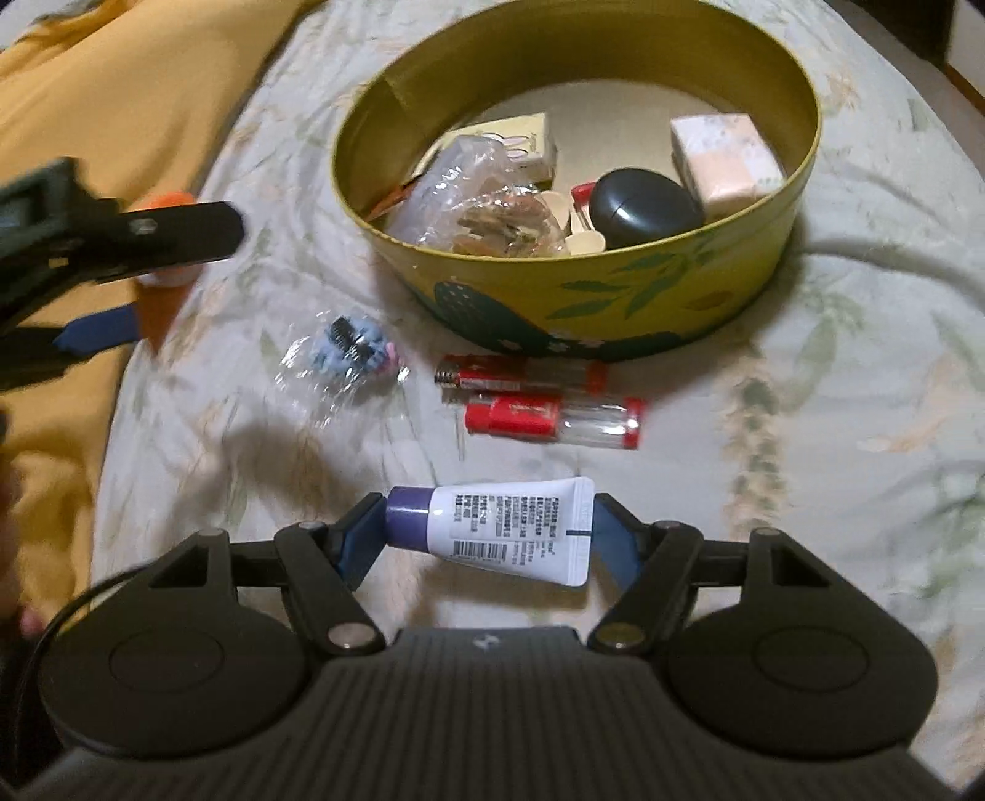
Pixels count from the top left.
The z-distance from the camera to the purple cap is 5.0 inches.
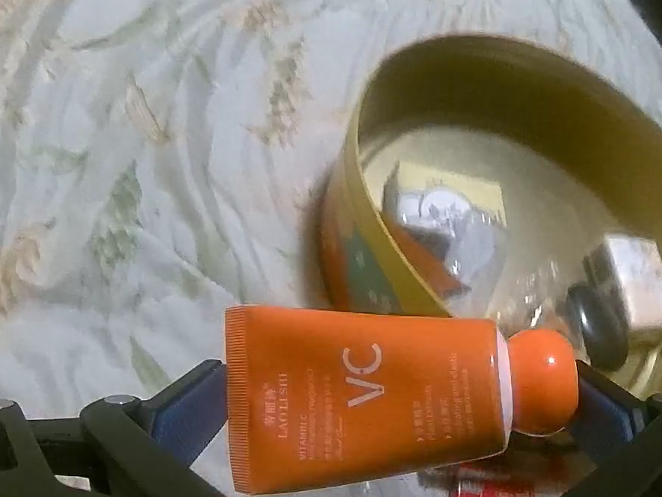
The z-distance from the camera to the orange VC tube is 5.2 inches.
